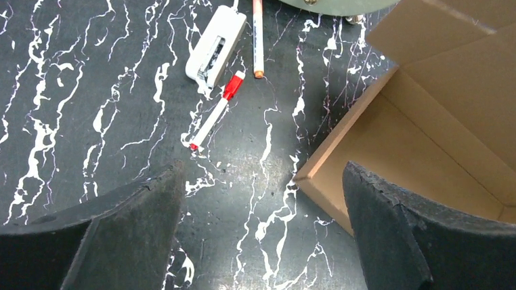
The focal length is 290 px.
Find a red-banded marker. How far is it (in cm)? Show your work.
Location: (234, 83)
Opposite edges: (193, 150), (242, 72)
Apparent size = sqrt((242 - 193)^2 + (150 - 72)^2) = 92 px
Physical size ≈ 11.3 cm
Depth = focal length * physical size / apparent size = 290 * 11.3 / 92 = 35.6 cm
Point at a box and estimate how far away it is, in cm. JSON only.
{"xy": [449, 127], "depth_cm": 35.8}
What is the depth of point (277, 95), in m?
0.383
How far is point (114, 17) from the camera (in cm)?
36.6
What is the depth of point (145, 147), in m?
0.336
